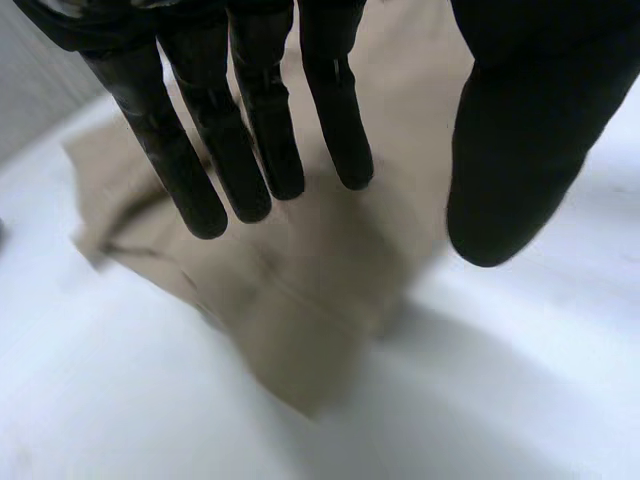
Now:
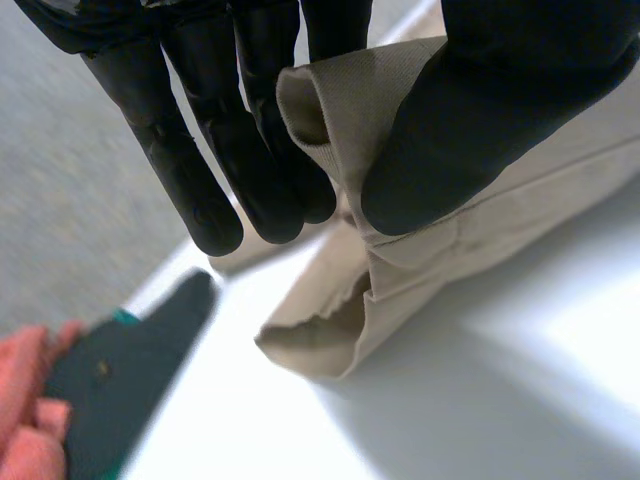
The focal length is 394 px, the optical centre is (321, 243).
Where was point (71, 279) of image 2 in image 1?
out of view
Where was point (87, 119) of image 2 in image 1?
out of view
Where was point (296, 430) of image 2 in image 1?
[60, 355]
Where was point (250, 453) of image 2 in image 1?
[11, 380]
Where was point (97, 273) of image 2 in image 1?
out of view
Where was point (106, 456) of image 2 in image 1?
out of view
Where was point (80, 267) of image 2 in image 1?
out of view
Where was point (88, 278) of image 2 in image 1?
out of view
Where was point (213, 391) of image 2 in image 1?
out of view
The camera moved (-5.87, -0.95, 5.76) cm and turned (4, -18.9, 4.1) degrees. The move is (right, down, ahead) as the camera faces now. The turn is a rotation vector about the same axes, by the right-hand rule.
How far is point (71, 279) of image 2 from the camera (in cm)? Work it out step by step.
In image 1: out of view, so can't triangulate
Estimated depth ≈ 62.7 cm
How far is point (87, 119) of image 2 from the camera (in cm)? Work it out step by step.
In image 1: out of view, so can't triangulate
Estimated depth ≈ 59.5 cm
